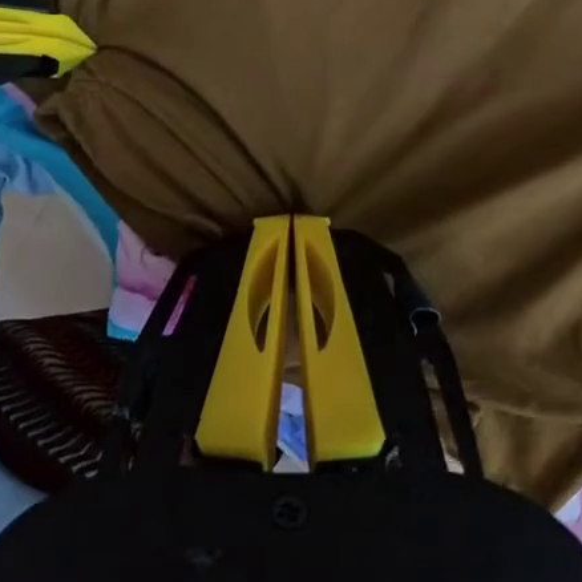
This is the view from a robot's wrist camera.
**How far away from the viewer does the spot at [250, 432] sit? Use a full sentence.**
The spot at [250, 432] has a depth from the camera of 6.6 centimetres.

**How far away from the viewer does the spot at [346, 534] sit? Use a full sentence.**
The spot at [346, 534] has a depth from the camera of 4.8 centimetres.

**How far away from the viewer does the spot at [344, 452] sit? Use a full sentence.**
The spot at [344, 452] has a depth from the camera of 6.4 centimetres.

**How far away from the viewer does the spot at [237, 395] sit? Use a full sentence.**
The spot at [237, 395] has a depth from the camera of 7.2 centimetres.

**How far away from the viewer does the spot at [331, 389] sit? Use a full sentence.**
The spot at [331, 389] has a depth from the camera of 7.3 centimetres.

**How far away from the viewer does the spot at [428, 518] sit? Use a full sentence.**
The spot at [428, 518] has a depth from the camera of 4.9 centimetres.

